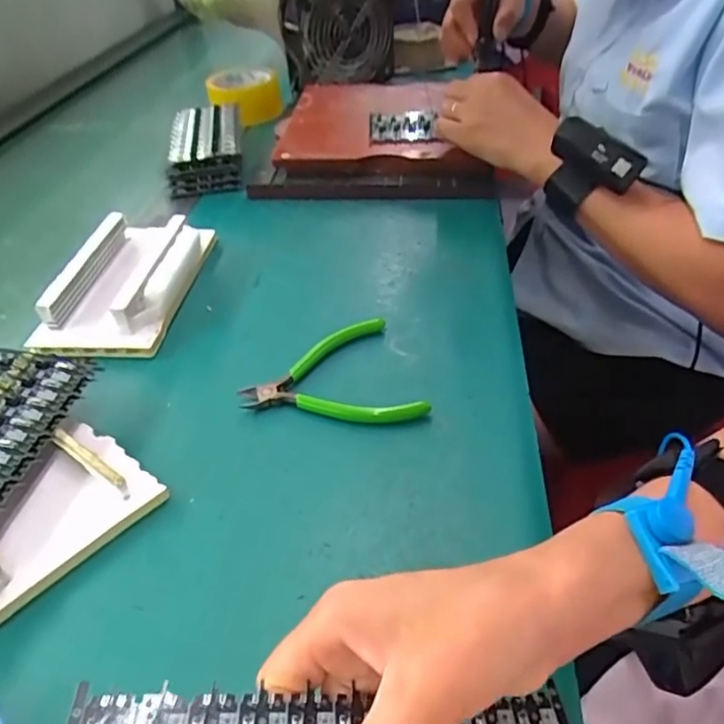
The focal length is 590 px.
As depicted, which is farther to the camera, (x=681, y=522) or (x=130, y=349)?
(x=130, y=349)

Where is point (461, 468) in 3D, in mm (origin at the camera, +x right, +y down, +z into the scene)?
(58, 62, 344)

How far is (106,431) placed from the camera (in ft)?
1.188

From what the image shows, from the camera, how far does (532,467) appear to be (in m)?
0.339

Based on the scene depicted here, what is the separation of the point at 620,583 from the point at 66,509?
0.900ft

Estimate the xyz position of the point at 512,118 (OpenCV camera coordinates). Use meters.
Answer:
(0.129, -0.208, 0.506)

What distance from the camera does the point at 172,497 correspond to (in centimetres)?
33.2

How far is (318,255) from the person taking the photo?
53.1cm

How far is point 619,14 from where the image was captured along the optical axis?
597mm

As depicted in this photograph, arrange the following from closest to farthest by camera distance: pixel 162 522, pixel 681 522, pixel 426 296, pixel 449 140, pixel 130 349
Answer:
pixel 681 522
pixel 162 522
pixel 130 349
pixel 426 296
pixel 449 140

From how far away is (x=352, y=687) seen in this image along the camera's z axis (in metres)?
0.205

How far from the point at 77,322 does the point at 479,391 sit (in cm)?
30.3

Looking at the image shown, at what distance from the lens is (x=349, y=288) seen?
0.494 meters

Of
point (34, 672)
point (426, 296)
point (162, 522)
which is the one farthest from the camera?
point (426, 296)

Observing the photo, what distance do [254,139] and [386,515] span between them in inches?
24.14

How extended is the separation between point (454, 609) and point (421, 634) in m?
0.013

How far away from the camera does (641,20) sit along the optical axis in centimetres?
57.5

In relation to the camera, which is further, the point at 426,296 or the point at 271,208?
the point at 271,208

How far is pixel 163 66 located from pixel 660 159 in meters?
1.261

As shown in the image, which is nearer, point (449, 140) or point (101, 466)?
point (101, 466)

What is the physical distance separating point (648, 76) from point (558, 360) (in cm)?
28.1

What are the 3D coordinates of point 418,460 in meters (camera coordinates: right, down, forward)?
(0.033, 0.058, 0.348)

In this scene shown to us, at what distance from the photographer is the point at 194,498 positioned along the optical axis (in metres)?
0.332
